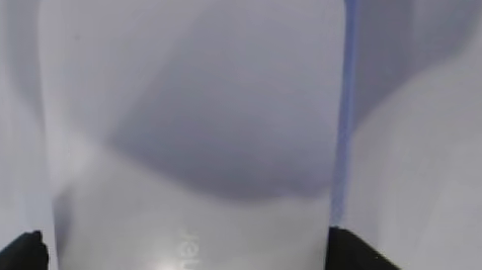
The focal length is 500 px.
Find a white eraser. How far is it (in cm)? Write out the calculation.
Location: (189, 155)
Edges: (51, 179), (331, 179)
Size in pixels = 331 - 51 = 280 px
True size: about 6.0 cm
Distance = focal length * true size / size in pixels = 500 * 6.0 / 280 = 10.7 cm
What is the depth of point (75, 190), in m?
0.108
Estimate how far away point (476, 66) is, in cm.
13.8
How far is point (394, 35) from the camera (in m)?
0.136
